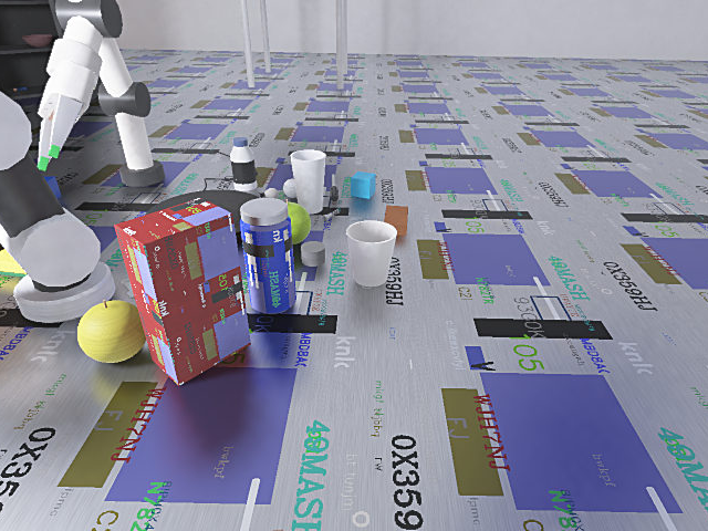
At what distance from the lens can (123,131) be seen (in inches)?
40.28

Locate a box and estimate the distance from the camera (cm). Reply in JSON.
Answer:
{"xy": [187, 285], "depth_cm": 51.0}

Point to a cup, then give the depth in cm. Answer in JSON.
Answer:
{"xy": [371, 254], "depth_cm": 69.0}

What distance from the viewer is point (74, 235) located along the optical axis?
624 millimetres

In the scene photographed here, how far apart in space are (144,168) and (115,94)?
0.16 meters

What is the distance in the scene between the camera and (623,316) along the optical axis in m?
0.66

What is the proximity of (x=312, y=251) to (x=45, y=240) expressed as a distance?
0.36m

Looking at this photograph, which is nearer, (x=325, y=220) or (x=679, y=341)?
(x=679, y=341)

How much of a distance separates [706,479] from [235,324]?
514mm

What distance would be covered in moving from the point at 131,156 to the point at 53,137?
0.31 metres

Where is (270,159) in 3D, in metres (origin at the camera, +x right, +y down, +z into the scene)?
(-0.216, -0.273, 1.237)

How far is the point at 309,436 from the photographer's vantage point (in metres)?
0.49

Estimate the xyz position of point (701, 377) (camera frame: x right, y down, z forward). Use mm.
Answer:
(417, 135, 561)

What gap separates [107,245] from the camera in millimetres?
840

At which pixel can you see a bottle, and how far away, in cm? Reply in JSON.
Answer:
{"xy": [242, 165], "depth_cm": 102.5}

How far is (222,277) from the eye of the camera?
0.54 metres

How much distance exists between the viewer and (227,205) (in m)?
0.97

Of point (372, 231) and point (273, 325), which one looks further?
point (372, 231)

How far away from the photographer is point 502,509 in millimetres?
421

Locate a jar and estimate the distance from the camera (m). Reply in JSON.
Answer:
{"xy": [268, 254], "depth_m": 0.614}

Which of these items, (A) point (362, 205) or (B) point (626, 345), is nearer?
(B) point (626, 345)
